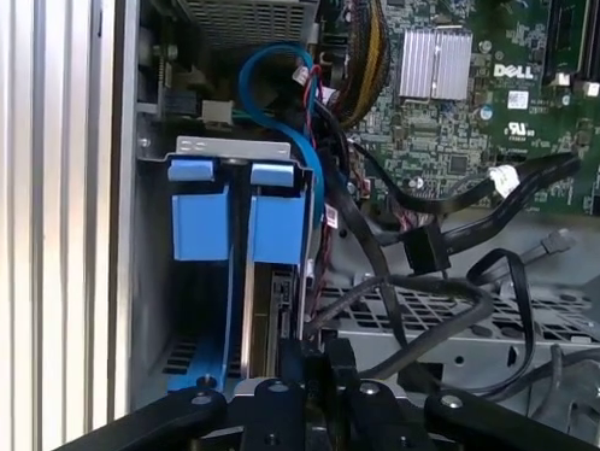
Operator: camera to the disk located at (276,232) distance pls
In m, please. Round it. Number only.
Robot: 0.19
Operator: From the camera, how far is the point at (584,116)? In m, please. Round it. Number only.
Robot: 0.32
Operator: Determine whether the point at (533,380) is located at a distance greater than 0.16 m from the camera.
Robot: Yes
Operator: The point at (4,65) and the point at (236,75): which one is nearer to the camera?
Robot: point at (236,75)
